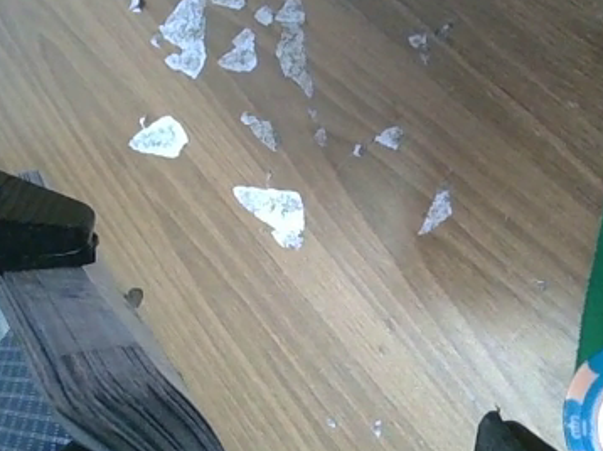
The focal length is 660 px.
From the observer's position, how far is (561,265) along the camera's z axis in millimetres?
149

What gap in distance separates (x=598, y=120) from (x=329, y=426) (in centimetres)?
11.9

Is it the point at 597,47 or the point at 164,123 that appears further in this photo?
the point at 164,123

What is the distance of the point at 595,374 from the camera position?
12.7cm

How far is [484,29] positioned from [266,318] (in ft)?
0.371

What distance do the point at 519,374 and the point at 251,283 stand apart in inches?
3.76

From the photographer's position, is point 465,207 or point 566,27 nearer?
point 566,27

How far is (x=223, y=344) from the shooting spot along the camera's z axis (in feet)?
0.772

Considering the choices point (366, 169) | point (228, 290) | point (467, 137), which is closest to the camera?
point (467, 137)

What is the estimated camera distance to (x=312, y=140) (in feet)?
0.648

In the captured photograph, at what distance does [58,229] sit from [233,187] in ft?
0.406

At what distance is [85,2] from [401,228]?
181mm

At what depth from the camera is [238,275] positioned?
8.91 inches

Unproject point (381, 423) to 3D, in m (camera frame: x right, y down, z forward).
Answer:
(0.023, 0.057, 0.189)

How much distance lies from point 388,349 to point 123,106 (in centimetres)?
14.9

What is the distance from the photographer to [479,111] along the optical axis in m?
0.160

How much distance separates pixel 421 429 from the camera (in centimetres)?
18.0

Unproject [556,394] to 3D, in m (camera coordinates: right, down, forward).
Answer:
(0.060, 0.040, 0.153)

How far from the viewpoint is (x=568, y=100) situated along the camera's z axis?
145 millimetres

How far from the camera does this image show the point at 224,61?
0.221 metres

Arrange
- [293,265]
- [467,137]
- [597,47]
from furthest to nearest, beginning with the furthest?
[293,265] > [467,137] > [597,47]

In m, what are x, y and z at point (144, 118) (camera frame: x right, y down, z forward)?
(-0.061, -0.041, 0.256)
